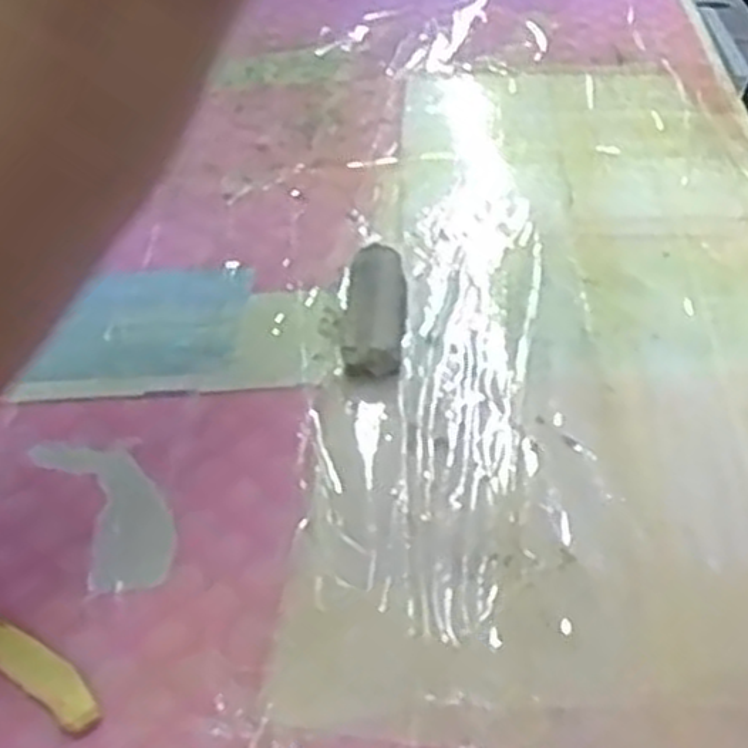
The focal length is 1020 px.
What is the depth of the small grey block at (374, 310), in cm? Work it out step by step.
Edges: (383, 244), (367, 376)
True size ≈ 5.1 cm
Size in the image = √((383 - 367)² + (376 - 244)²) = 133 px
Distance = focal length · true size / size in the image = 1020 · 5.1 / 133 = 39.1 cm
